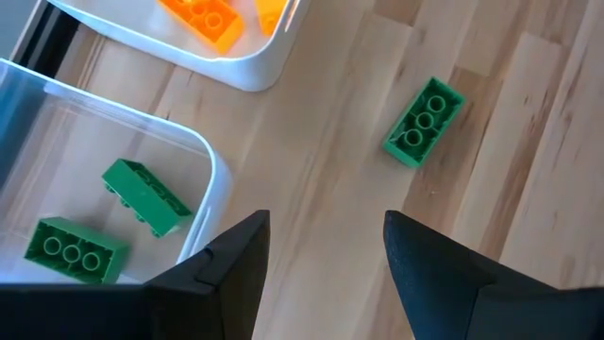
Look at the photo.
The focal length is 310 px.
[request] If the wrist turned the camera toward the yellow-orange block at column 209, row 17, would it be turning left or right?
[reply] left
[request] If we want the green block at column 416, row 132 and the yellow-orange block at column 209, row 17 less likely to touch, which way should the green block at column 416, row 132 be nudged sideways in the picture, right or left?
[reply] right
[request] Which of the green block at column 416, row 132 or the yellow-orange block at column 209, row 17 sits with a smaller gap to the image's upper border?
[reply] the yellow-orange block
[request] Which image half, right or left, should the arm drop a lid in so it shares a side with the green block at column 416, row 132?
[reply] right
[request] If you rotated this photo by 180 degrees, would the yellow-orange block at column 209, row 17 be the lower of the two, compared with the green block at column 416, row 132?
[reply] yes
